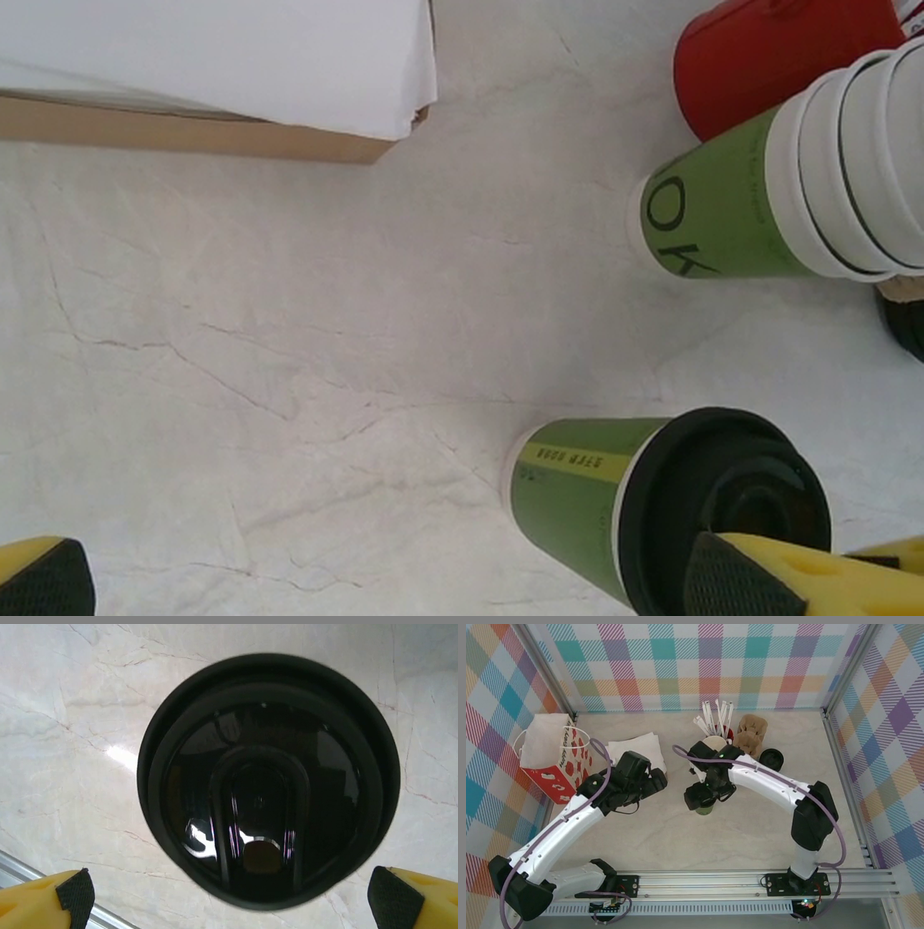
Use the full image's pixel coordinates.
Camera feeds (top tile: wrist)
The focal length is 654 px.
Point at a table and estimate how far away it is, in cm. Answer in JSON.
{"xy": [195, 391], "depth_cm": 27.3}
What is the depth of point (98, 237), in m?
0.262
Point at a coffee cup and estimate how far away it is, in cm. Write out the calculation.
Pixel: (579, 496)
Opposite edges: (577, 573), (766, 421)
Apparent size = sqrt((766 - 577)^2 + (573 - 421)^2) = 243 px
Real size: about 9.1 cm
Depth = focal length * real size / apparent size = 654 * 9.1 / 243 = 24.5 cm
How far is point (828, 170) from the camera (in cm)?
24.1
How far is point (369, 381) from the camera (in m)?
0.301
